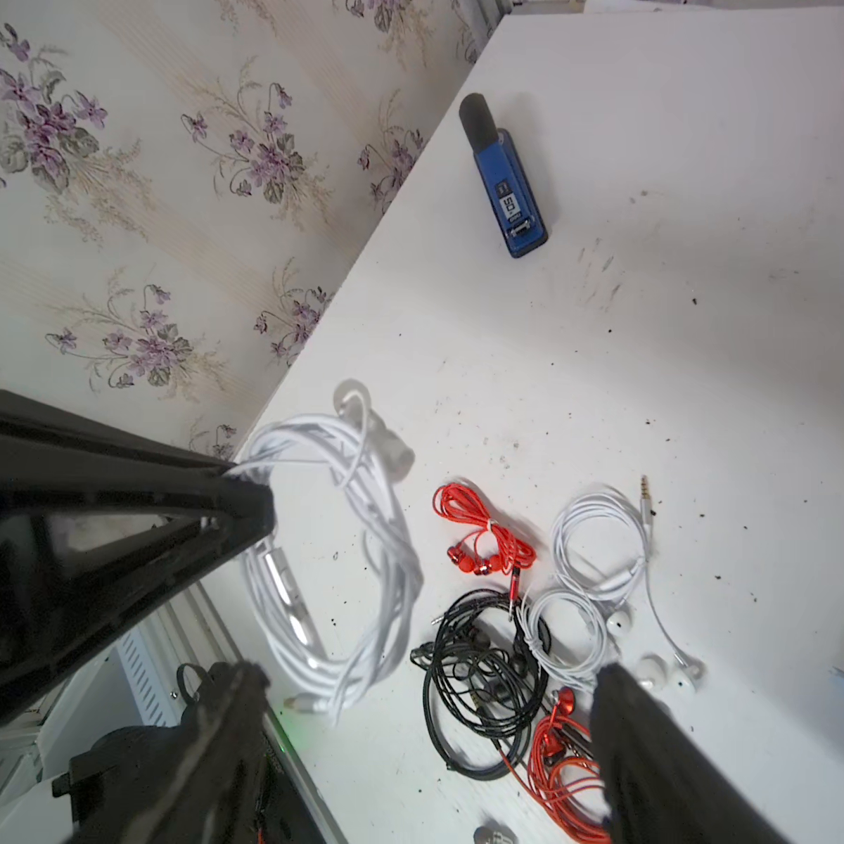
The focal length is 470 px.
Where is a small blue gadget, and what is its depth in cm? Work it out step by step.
Position in the image: (494, 150)
Endpoints: (472, 92), (530, 250)
Size in the image = sqrt((530 - 472)^2 + (250 - 92)^2) = 168 px
Actual size ≈ 15.2 cm
Depth = focal length * actual size / size in the image = 470 * 15.2 / 168 = 42.5 cm
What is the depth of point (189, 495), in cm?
12.7
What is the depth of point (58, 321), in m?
0.448
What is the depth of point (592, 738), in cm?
7.6
